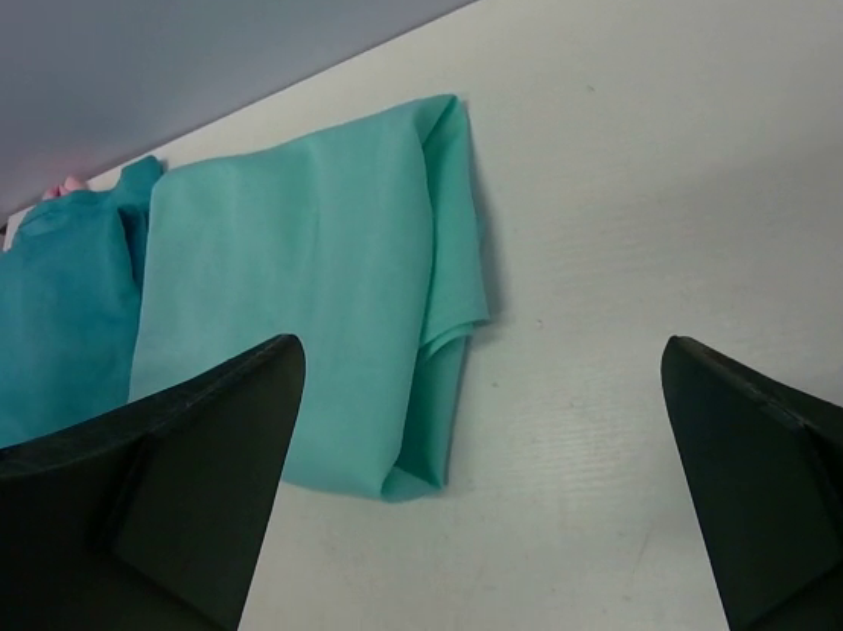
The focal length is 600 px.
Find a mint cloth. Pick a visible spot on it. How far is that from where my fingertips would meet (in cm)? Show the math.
Where the fingertips would meet: pixel (470, 339), depth ≈ 14.9 cm
Mint cloth: pixel (335, 239), depth ≈ 35.5 cm
Ahead = object depth - fingertip depth = 35.5 - 14.9 = 20.6 cm
Right of the fingertips ≈ -8.4 cm
Down from the fingertips ≈ -3.3 cm
Distance = √(ahead² + right² + down²) = √(20.6² + (-8.4)² + (-3.3)²) = 22.5 cm
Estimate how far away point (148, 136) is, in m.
0.511
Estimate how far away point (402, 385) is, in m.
0.301
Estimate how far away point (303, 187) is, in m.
0.393
